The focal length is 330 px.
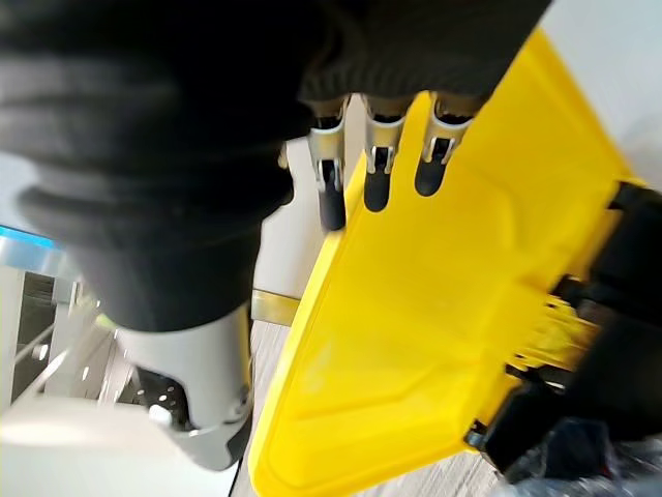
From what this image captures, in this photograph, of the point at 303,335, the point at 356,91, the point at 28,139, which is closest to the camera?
the point at 28,139

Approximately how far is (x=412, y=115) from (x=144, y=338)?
14.0 centimetres

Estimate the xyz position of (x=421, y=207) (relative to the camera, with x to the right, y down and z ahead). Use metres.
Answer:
(0.068, -0.037, 0.211)

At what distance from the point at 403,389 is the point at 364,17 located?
0.909 ft

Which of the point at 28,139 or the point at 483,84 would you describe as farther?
the point at 483,84

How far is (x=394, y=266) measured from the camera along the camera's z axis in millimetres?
219

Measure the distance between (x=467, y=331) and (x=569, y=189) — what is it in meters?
0.14

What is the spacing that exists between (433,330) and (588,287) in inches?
5.88

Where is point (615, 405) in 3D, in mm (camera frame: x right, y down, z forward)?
(291, 137, 312)

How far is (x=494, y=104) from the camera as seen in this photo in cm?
20.8

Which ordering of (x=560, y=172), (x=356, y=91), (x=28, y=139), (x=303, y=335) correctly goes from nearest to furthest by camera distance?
1. (x=28, y=139)
2. (x=356, y=91)
3. (x=303, y=335)
4. (x=560, y=172)

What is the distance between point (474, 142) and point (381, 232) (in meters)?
0.09

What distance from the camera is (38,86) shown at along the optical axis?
46mm

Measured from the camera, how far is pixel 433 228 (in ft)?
0.74

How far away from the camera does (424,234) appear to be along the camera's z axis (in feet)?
0.74

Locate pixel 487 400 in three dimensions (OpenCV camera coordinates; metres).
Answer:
(0.183, 0.145, 0.348)

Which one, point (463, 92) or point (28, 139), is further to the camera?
point (463, 92)

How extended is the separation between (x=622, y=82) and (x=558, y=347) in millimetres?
255

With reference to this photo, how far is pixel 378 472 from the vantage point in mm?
280

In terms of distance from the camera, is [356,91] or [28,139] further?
[356,91]

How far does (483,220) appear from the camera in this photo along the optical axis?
9.08 inches

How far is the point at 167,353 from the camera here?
7.3cm

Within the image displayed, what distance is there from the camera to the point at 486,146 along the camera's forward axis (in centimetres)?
21.7
